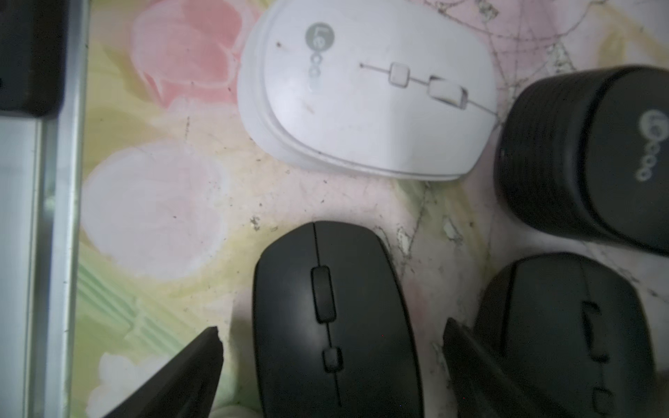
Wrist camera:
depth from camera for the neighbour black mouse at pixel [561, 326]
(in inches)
Roughly 3.2 inches
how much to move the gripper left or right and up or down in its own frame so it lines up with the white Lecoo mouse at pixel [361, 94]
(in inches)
0.4 inches to the right / 3.3 inches up
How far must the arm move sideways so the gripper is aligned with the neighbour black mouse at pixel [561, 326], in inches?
3.2 inches to the right
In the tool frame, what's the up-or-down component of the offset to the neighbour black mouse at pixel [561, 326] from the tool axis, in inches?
0.6 inches up
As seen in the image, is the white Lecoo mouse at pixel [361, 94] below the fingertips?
No
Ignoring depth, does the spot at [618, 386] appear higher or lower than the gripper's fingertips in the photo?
Lower
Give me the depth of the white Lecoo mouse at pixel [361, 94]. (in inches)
Roughly 2.9 inches
